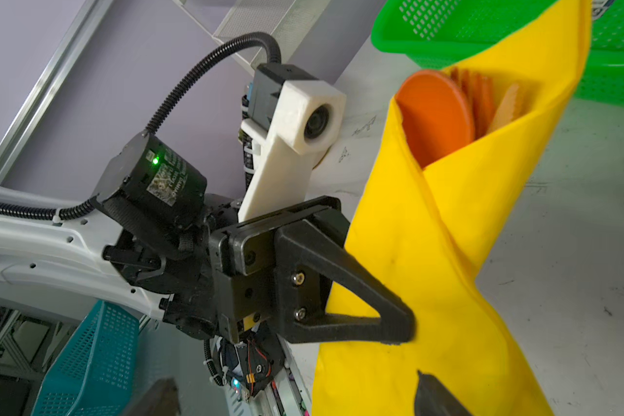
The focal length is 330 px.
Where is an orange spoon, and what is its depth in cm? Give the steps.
Position in the image: (430, 98)
Endpoints: (403, 128), (465, 95)
Size in pixels = √((465 - 403)² + (128 - 95)²) = 70 px
True size ≈ 2.7 cm
Distance = focal length × true size / size in pixels = 330 × 2.7 / 70 = 12.7 cm
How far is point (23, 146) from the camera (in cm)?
55.9
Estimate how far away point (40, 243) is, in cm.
30.2
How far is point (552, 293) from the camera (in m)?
0.263
